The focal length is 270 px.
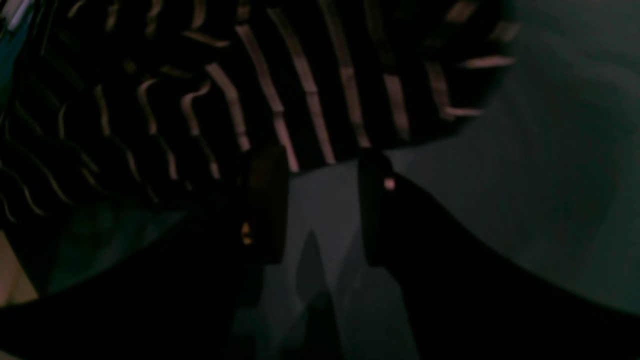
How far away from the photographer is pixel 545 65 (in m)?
0.162

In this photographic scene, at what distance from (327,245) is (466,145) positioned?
4.16 inches

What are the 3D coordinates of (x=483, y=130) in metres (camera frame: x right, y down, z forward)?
(0.098, -0.030, 0.165)

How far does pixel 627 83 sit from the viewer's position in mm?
150

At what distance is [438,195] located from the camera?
0.544 ft

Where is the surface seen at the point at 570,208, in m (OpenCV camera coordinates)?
(0.137, 0.015, 0.148)

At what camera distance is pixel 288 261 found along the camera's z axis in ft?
0.596

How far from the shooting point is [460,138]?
0.167 metres

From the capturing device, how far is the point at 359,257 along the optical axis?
0.171 meters

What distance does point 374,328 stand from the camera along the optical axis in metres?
0.162

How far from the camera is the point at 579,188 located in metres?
0.148

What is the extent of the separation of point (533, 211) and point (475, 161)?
0.041m

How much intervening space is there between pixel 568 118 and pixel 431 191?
86mm

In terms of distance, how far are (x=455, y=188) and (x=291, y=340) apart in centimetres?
13.8

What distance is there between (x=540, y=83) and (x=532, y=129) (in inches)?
1.13

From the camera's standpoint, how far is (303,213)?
0.184m

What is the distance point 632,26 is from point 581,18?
0.086 feet

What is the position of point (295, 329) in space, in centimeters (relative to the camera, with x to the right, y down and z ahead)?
(-1.6, 9.5, 17.4)
